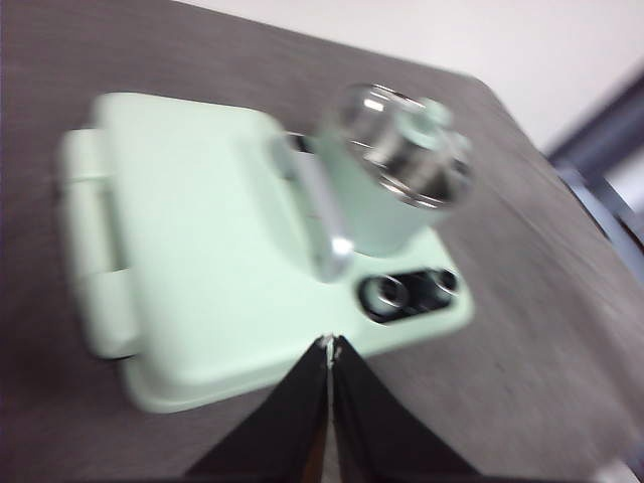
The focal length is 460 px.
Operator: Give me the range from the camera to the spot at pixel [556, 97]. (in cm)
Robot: 125.9cm, roughly.
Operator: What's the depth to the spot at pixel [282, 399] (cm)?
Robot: It's 8.8cm away.
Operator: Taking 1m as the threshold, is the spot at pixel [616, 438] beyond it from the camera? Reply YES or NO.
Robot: NO
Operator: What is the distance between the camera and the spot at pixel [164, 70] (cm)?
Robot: It's 55.7cm away.
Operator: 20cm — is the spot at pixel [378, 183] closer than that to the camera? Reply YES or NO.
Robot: NO
